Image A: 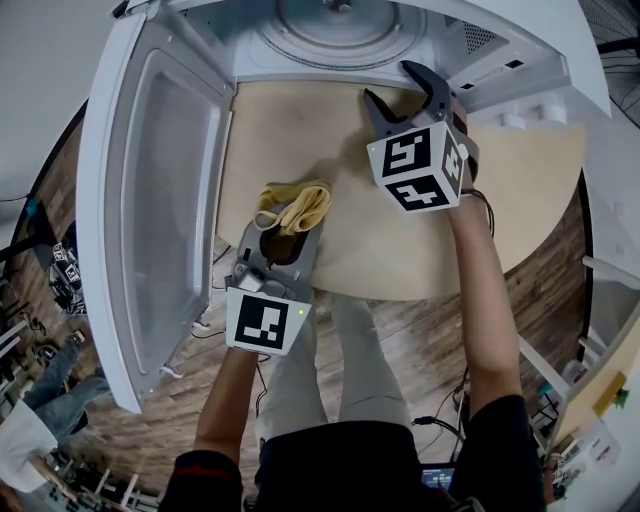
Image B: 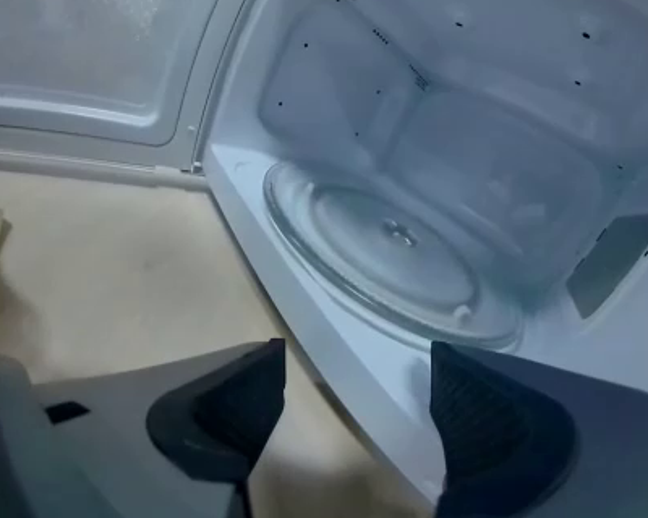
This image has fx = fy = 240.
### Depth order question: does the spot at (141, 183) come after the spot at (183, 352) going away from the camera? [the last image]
Yep.

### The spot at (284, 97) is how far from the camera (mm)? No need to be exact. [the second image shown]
215

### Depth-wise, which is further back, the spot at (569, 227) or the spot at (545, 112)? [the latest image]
spot at (569, 227)

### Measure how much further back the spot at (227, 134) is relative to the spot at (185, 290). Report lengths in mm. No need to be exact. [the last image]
57

